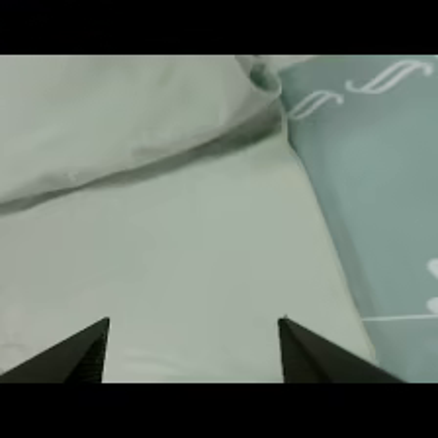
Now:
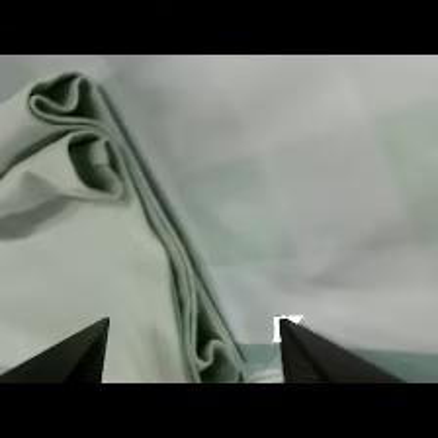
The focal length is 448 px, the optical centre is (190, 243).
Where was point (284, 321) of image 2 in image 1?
on the gripper
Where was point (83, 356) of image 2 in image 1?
on the gripper
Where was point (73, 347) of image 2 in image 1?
on the gripper
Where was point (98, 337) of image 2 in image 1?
on the gripper
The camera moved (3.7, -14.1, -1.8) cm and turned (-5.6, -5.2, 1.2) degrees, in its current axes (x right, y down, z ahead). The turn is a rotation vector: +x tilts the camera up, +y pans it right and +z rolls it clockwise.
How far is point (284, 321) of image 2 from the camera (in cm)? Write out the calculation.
In image 1: it moves with the camera, so can't triangulate
Estimated depth ≈ 19.0 cm
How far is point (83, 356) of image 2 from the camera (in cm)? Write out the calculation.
In image 1: it moves with the camera, so can't triangulate
Estimated depth ≈ 15.8 cm
